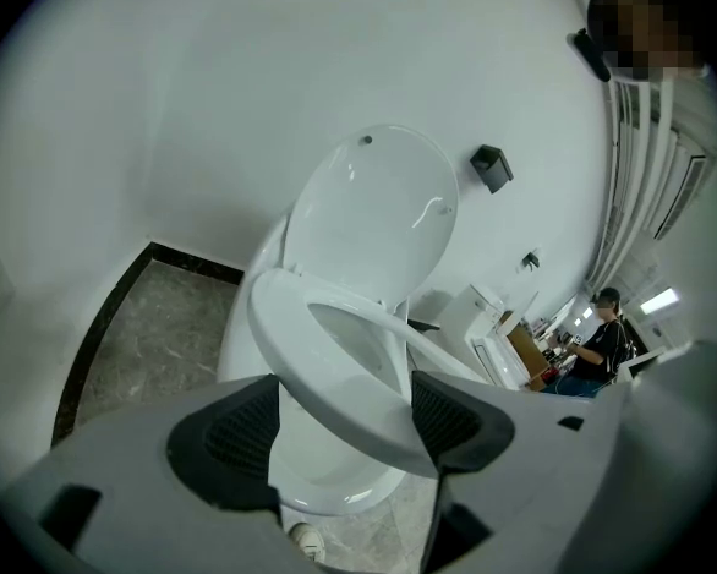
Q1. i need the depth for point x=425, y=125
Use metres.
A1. 0.503 m.

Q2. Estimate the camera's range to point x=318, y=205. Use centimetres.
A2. 33.4 cm.

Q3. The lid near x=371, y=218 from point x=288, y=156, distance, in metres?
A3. 0.380 m.

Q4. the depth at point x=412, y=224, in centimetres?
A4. 41.6 cm.

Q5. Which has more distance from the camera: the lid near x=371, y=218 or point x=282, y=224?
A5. The lid near x=371, y=218.

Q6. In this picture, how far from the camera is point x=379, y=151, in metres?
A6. 0.314 m.

